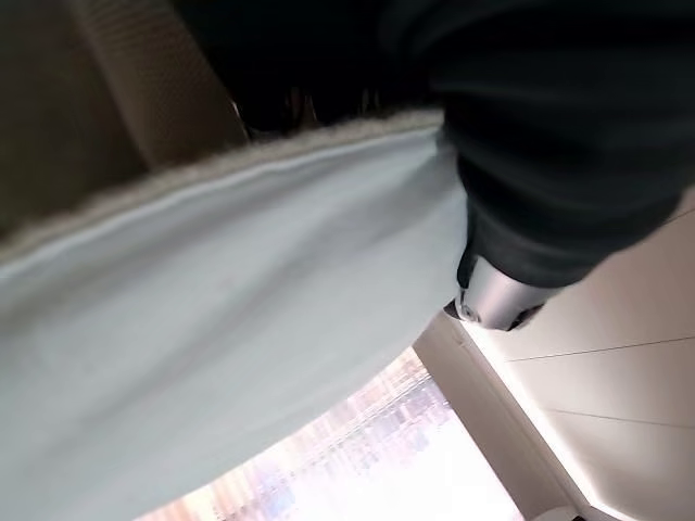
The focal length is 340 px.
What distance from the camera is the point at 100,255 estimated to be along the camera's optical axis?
0.102m

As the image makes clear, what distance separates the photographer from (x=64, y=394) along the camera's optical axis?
0.115 metres

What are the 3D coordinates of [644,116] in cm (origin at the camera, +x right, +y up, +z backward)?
(4.9, 2.8, -5.7)

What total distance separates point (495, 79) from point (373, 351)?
11.2 centimetres

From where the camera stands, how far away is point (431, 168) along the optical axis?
0.329 feet

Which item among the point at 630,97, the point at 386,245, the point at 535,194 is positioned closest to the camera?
the point at 630,97

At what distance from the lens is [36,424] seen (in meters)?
0.115

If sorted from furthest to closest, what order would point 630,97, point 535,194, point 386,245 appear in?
1. point 386,245
2. point 535,194
3. point 630,97

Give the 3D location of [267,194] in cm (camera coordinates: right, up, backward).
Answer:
(-2.9, 2.8, -11.2)

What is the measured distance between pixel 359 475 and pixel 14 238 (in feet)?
4.891

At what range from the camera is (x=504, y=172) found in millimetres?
79

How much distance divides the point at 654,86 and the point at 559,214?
0.032 meters

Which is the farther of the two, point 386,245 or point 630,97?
point 386,245

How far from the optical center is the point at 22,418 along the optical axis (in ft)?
0.366

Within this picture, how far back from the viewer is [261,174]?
10.7 centimetres

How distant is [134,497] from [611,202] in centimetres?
22.4

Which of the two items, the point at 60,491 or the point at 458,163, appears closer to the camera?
the point at 458,163

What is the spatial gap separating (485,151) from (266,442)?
190mm

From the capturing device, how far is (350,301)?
13.4 cm

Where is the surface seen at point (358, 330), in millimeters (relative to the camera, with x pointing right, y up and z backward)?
(1, -20, -135)

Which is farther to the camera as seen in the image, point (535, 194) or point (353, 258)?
point (353, 258)

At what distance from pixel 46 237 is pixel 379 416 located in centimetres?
147.0

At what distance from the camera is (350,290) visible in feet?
0.429
